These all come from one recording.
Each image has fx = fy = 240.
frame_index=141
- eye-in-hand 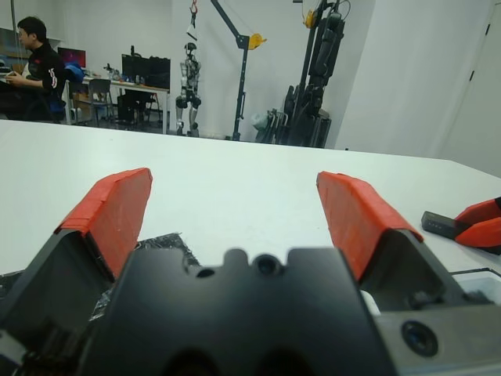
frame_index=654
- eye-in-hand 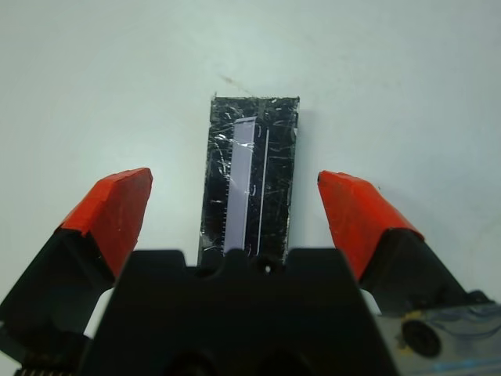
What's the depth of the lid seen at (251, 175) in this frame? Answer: About 0.16 meters from the camera.
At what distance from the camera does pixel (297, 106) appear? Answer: About 0.16 meters.
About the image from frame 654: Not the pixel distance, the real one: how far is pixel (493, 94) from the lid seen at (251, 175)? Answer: About 0.19 meters.
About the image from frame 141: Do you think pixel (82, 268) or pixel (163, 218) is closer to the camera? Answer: Pixel (82, 268) is in front.
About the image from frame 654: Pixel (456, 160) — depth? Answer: Estimated at 0.17 meters.
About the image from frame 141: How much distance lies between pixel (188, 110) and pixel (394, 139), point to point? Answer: Roughly 2.03 meters.
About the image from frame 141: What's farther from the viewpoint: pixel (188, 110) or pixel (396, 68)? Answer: Pixel (188, 110).
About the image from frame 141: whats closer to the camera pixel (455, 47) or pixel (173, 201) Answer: Looks like pixel (173, 201).
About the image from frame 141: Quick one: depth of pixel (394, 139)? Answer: Maybe 2.11 meters.
